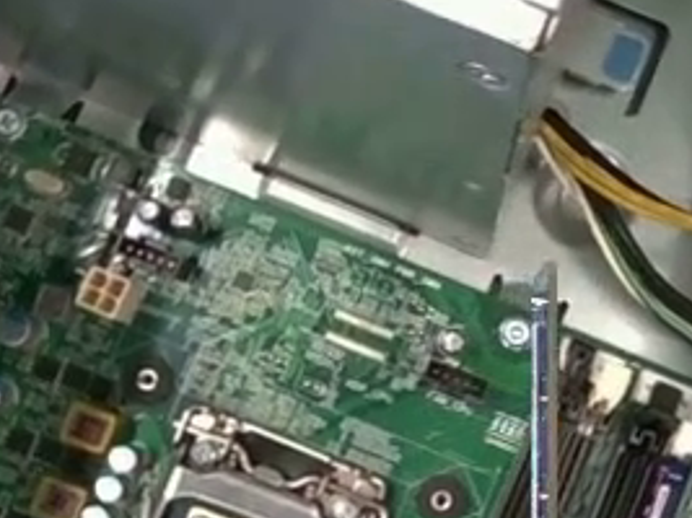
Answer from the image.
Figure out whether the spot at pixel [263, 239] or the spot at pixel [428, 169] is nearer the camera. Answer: spot at pixel [428, 169]
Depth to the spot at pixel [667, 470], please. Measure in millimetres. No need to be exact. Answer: 220
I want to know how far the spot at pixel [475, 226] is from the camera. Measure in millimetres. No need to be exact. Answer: 220
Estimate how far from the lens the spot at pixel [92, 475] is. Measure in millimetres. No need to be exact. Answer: 246
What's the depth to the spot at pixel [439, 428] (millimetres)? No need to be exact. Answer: 242
